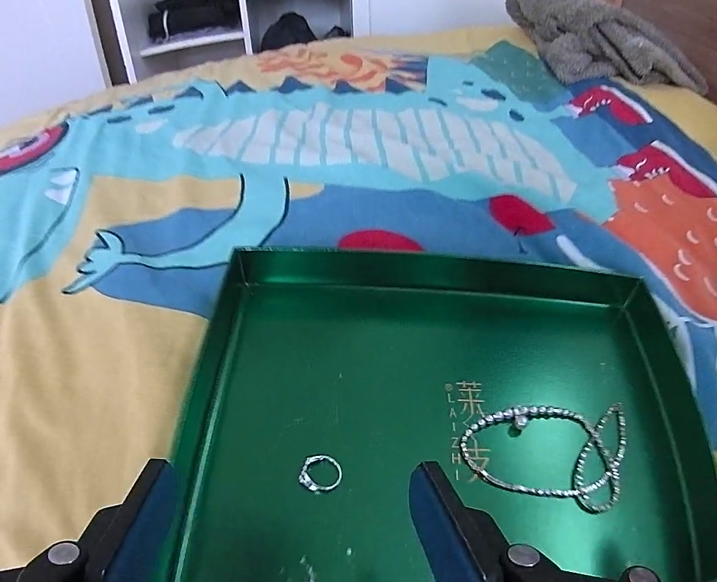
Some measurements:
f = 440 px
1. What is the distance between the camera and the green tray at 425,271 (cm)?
29cm
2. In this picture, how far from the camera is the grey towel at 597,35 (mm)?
541mm
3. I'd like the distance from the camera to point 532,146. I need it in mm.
483mm
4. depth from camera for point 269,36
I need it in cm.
133cm
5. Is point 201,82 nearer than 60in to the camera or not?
yep
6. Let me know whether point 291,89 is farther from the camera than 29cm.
yep
